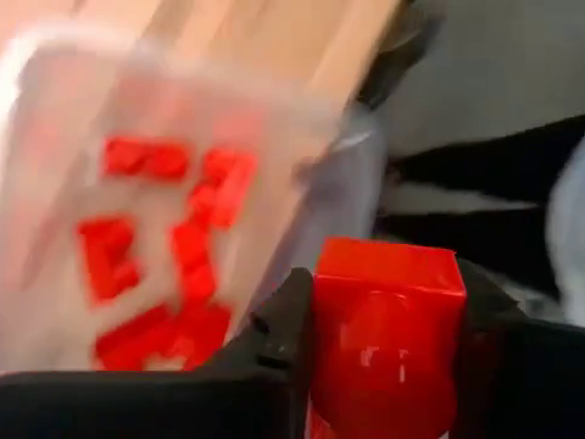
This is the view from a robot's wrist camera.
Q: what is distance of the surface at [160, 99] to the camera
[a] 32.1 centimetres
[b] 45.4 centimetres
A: [a]
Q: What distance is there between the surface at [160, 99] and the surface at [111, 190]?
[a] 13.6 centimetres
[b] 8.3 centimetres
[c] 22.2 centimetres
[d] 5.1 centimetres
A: [b]
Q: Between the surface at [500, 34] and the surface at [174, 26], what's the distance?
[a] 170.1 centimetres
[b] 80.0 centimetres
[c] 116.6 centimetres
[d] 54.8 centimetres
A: [a]
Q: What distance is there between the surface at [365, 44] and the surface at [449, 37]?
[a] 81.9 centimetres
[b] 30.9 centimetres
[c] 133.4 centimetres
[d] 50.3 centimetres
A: [c]
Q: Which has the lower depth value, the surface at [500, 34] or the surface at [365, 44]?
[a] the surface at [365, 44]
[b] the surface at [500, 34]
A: [a]
